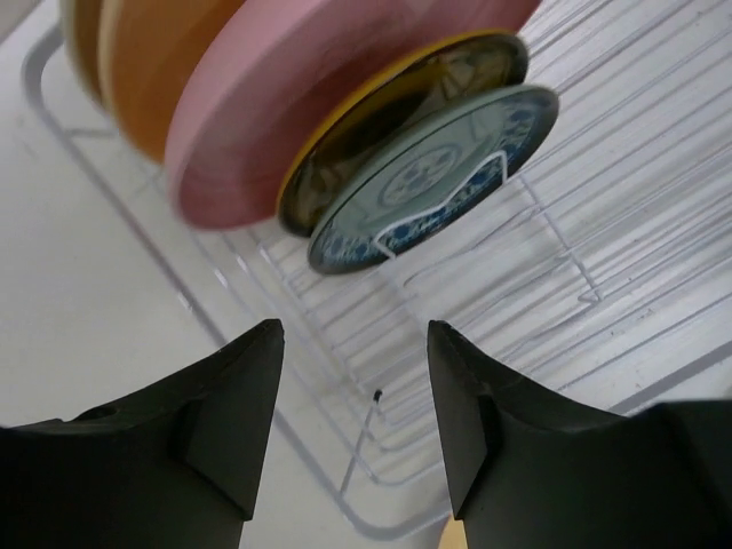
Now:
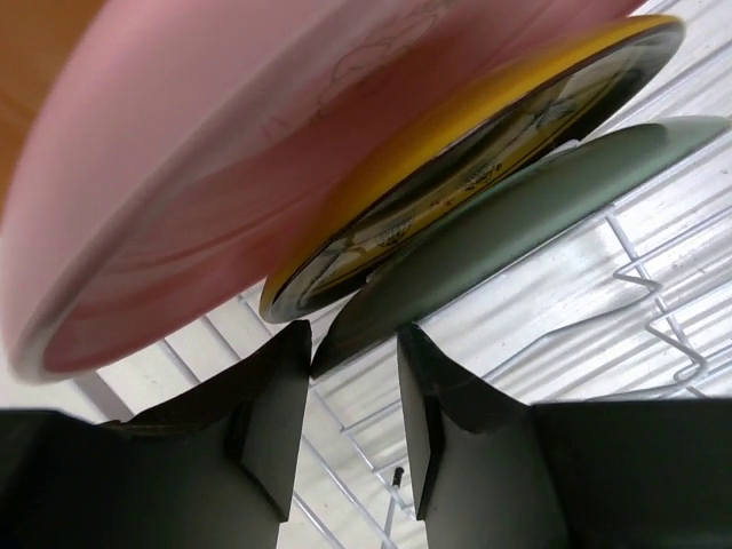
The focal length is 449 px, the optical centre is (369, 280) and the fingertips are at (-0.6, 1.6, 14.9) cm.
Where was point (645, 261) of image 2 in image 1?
[559, 221]
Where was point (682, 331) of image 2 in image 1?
[589, 274]
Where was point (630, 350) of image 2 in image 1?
[553, 289]
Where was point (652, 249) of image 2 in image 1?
[563, 211]
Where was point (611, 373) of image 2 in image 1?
[540, 308]
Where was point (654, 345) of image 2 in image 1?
[570, 286]
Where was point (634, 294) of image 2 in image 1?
[552, 246]
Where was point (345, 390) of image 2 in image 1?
[337, 323]
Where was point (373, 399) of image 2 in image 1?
[359, 330]
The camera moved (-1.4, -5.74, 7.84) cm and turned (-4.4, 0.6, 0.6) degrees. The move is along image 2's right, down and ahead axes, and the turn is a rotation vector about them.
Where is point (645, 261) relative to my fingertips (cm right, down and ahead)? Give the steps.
Match in image 1: (559, 221)
Lens distortion: small
Corrected for the turn = (559, 221) rotated by (4.4, -0.6, -0.6) degrees = (555, 184)
Disparity in x = 555 − 645 = -90 px
Pixels from centre = 555 − 369 = 186 px
Depth = (focal length × move right − pixels from centre × move ahead) ÷ disparity = (449 × (-1.4) − 186 × 7.84) ÷ (-90) = (-628.6 − 1458.24) ÷ (-90) = -2086.84 ÷ (-90) = 23.2 cm
Right of the camera ≈ 14.5 cm
Down from the camera ≈ -1.0 cm
Offset = (right, down, depth) − fingertips = (14.5, -1.0, 23.2) − (-0.6, 1.6, 14.9) = (15.1, -2.6, 8.3) cm
Between the fingers? no
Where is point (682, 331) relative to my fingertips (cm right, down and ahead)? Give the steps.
Match in image 1: (589, 274)
Lens distortion: small
Corrected for the turn = (589, 274) rotated by (4.4, -0.6, -0.6) degrees = (584, 237)
Disparity in x = 584 − 682 = -98 px
Pixels from centre = 584 − 369 = 215 px
Depth = (focal length × move right − pixels from centre × move ahead) ÷ disparity = (449 × (-1.4) − 215 × 7.84) ÷ (-98) = (-628.6 − 1685.6) ÷ (-98) = -2314.2 ÷ (-98) = 23.6 cm
Right of the camera ≈ 16.7 cm
Down from the camera ≈ 2.7 cm
Offset = (right, down, depth) − fingertips = (16.7, 2.7, 23.6) − (-0.6, 1.6, 14.9) = (17.3, 1.1, 8.7) cm
Between the fingers? no
